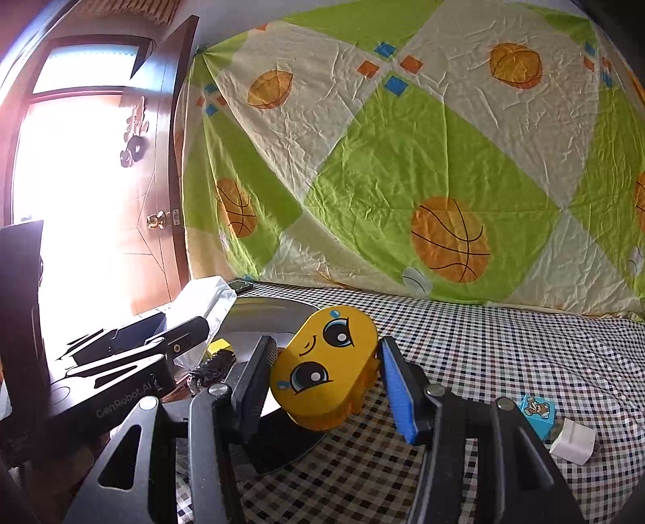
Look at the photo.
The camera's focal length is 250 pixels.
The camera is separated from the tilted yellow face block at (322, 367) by 0.102 m.
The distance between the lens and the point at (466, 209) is 0.376 m.
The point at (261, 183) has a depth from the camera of 0.562 m.
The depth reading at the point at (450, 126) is 0.341 m.
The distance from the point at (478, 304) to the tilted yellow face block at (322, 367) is 0.454 m.
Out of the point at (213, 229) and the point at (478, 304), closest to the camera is the point at (478, 304).
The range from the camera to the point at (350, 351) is 0.106 m.
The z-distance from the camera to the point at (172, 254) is 0.743 m.
